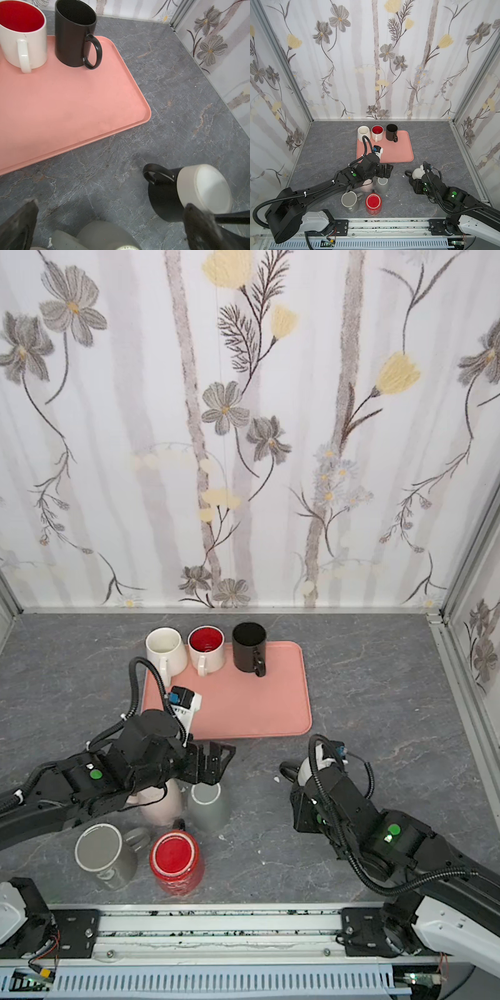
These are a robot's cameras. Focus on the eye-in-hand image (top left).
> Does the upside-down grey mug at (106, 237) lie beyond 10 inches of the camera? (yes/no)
no
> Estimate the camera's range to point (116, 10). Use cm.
It's 54.6 centimeters away.
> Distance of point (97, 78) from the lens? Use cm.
Maybe 35.6 centimeters.
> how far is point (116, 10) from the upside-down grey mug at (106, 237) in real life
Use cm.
approx 64.1 centimeters
